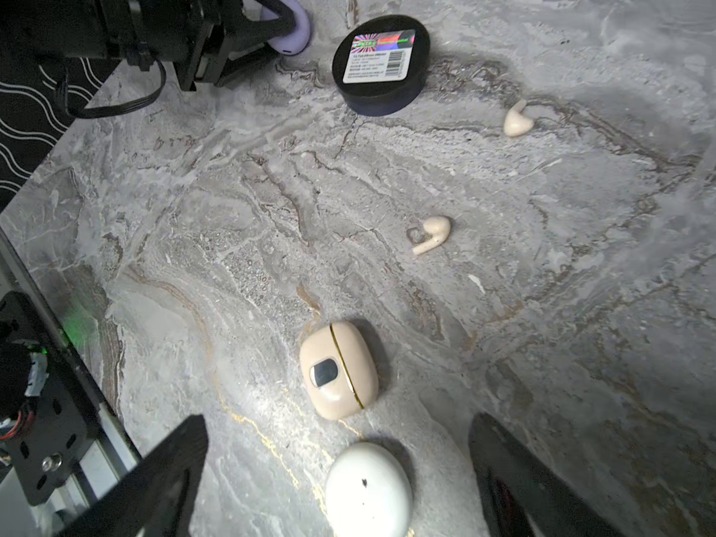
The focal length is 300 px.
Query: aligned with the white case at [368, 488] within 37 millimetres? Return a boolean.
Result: False
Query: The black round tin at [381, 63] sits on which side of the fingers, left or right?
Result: Right.
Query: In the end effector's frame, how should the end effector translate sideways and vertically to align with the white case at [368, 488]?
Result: Right: 15 millimetres; down: 88 millimetres.
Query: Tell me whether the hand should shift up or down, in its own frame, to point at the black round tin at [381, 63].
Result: Up.
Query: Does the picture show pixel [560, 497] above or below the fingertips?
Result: Below.
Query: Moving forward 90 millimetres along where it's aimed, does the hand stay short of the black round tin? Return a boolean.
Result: True
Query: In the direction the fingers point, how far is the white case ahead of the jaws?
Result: Approx. 32 millimetres.
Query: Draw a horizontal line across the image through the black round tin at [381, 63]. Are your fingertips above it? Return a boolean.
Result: False.
